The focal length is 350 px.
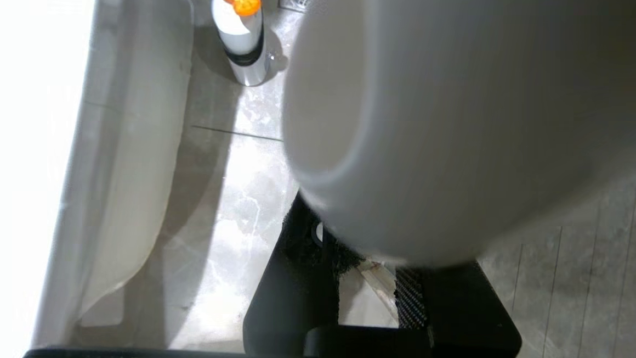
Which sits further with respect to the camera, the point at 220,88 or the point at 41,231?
the point at 220,88

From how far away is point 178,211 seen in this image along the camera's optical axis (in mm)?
649

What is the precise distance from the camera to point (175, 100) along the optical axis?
61.0 cm

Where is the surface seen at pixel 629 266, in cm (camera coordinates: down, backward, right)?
(18.8, -72.7, 67.1)

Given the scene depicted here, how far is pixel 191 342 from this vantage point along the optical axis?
2.165ft

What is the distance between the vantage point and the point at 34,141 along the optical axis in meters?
0.23

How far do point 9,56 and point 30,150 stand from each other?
0.188 feet

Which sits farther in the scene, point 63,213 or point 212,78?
point 212,78

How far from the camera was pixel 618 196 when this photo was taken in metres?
0.73

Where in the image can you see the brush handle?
[443, 118]

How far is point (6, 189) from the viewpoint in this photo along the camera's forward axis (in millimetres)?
225

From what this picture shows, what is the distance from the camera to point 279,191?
67.0 cm

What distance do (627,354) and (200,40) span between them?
1.07 meters

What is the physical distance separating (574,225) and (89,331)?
3.174 feet

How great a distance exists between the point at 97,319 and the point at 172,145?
0.34m

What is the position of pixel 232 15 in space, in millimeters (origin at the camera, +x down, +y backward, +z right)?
(-192, -416, -100)

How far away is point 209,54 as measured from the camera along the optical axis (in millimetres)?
651

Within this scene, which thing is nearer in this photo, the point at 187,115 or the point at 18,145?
the point at 18,145
